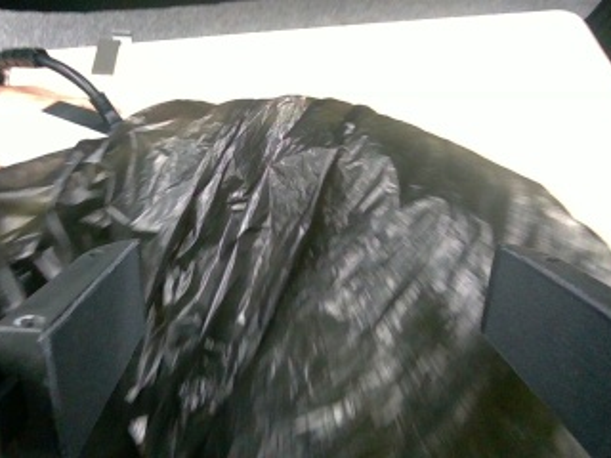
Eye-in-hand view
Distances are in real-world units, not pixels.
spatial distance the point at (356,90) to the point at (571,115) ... 21.7 centimeters
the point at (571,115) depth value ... 43.3 centimeters
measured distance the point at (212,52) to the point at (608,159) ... 39.7 centimeters
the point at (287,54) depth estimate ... 42.4 centimeters
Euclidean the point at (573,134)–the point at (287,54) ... 29.2 centimeters
